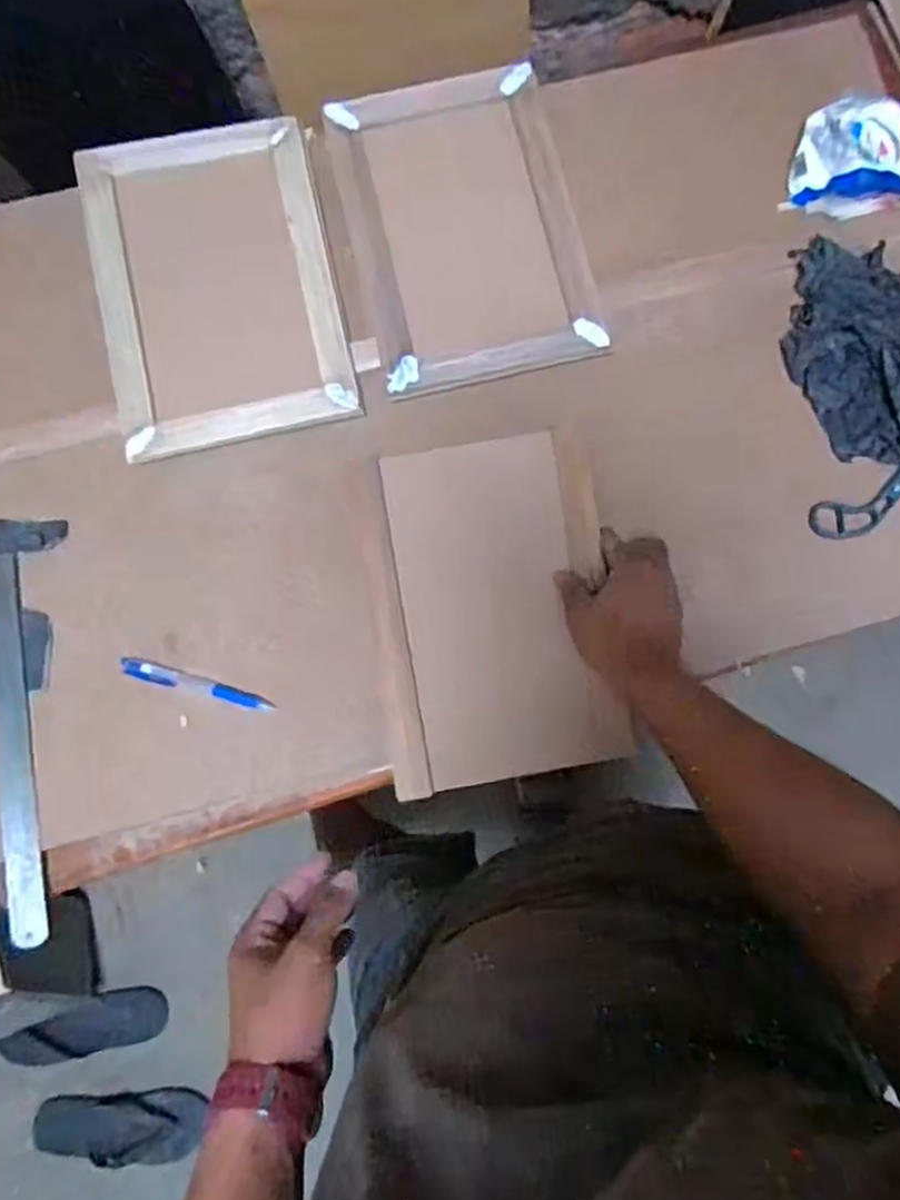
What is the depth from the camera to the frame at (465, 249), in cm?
73.5
